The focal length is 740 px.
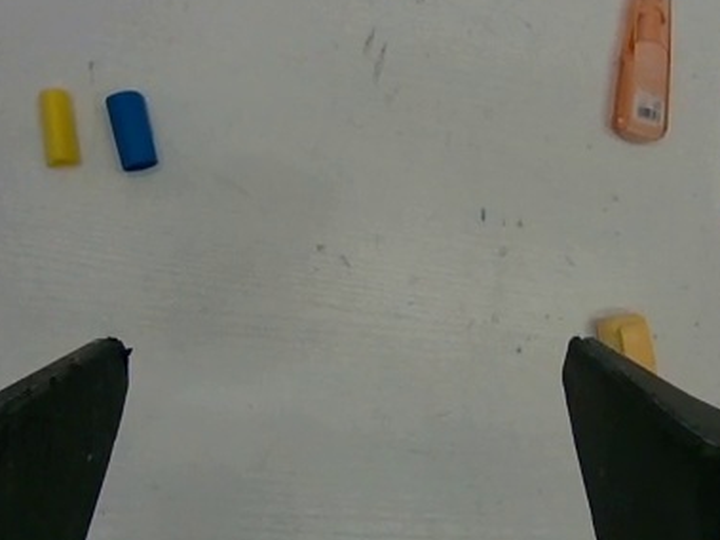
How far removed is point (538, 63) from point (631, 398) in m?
0.277

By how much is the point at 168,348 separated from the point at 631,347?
0.203 meters

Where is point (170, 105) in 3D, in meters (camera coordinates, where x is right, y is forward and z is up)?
(-0.082, 0.320, 0.071)

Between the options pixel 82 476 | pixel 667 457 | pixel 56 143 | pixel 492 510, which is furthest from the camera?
pixel 492 510

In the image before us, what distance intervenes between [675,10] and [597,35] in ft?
0.165

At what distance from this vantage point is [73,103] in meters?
0.312

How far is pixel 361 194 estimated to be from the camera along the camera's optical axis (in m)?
0.332

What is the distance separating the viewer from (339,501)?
316 millimetres

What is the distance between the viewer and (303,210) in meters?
0.326

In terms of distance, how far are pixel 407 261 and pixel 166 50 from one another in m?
0.141

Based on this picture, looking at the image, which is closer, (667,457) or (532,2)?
(667,457)

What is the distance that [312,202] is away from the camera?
12.87 inches

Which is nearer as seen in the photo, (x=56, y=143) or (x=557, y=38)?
(x=56, y=143)

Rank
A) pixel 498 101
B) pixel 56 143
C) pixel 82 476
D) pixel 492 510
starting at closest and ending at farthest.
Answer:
pixel 82 476 → pixel 56 143 → pixel 492 510 → pixel 498 101

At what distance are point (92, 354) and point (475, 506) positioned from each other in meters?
0.235

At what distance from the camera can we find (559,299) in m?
0.344

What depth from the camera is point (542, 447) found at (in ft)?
1.100

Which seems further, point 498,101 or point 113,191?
point 498,101

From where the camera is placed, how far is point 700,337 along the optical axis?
1.169 ft

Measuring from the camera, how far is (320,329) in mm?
322

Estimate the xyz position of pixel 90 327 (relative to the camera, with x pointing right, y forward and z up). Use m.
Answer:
(-0.108, 0.305, -0.023)

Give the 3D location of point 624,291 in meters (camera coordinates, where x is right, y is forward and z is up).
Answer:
(0.127, 0.351, -0.010)

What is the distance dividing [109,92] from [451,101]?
0.500ft
